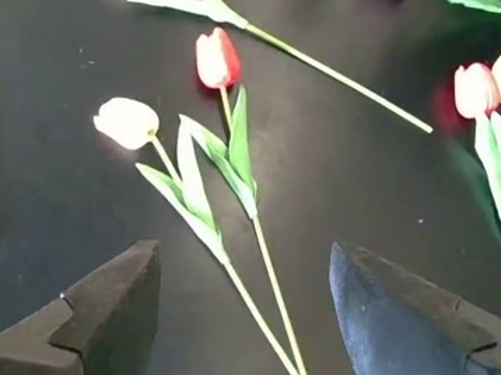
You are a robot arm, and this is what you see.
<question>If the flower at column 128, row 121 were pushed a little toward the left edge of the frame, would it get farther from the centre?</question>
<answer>Yes.</answer>
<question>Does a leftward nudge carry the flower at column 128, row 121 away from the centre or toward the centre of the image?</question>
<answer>Away from the centre.</answer>
